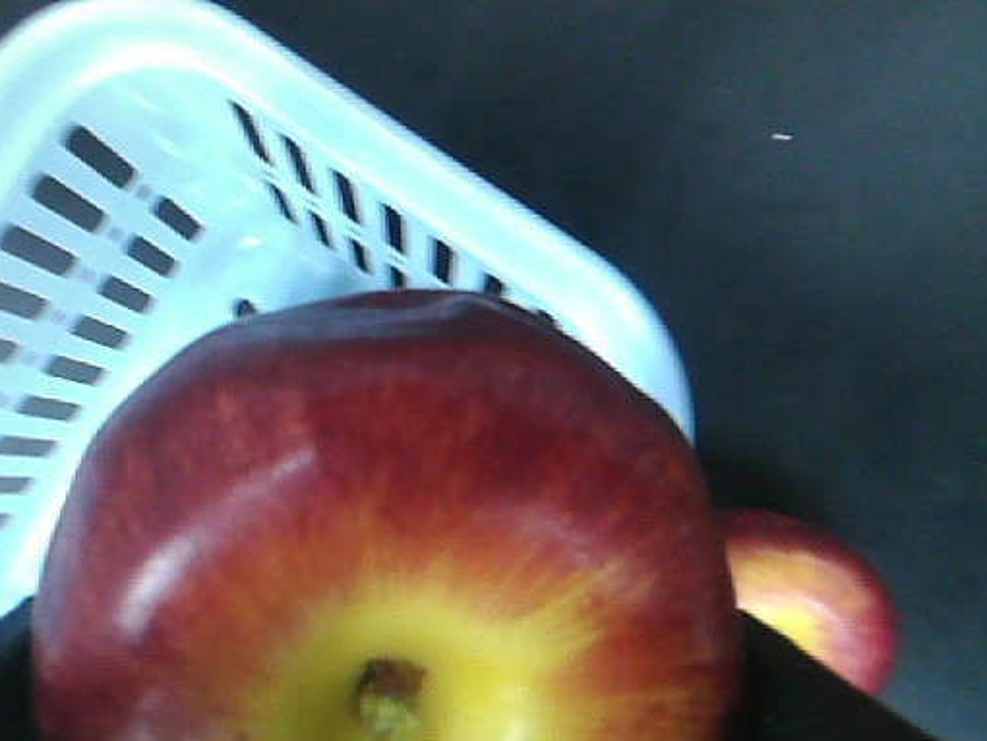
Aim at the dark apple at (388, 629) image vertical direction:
up
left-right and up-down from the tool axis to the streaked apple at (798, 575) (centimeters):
13.2 to the right, 8.4 down
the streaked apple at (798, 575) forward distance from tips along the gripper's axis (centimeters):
17.2
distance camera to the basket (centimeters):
29.2
